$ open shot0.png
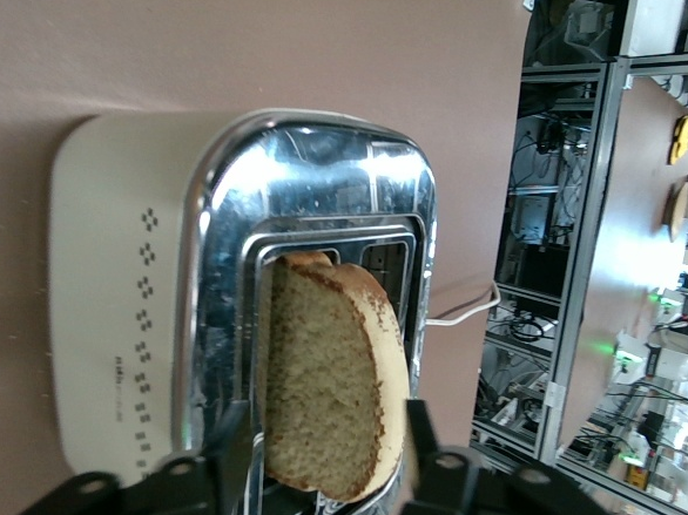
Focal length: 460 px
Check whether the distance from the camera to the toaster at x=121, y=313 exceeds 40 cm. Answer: No
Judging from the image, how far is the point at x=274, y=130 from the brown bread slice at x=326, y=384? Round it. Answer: 10 cm
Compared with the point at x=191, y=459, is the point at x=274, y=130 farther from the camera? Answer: Yes
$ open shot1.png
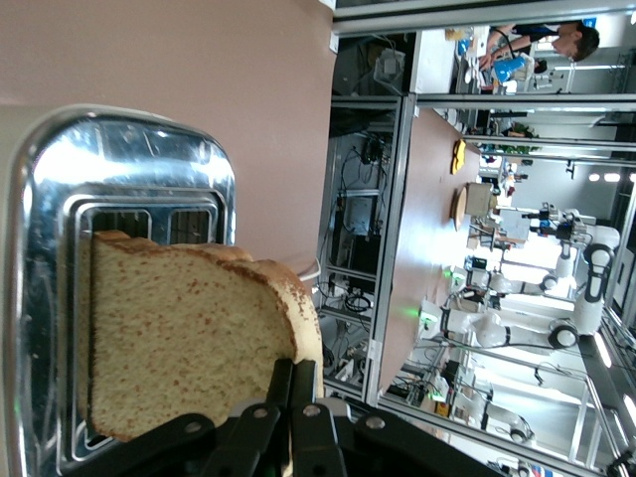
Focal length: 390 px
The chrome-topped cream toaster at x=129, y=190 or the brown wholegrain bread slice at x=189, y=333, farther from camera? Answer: The chrome-topped cream toaster
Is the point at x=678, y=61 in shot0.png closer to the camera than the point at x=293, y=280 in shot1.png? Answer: No
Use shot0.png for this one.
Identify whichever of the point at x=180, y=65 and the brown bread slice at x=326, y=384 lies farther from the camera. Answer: The point at x=180, y=65
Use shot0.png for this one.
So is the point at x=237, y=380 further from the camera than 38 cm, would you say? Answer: No
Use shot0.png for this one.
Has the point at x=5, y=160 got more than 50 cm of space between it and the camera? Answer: No
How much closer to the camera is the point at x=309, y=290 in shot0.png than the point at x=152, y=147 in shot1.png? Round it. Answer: 5 cm
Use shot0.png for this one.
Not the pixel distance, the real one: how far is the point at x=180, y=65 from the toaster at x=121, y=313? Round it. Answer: 20 cm
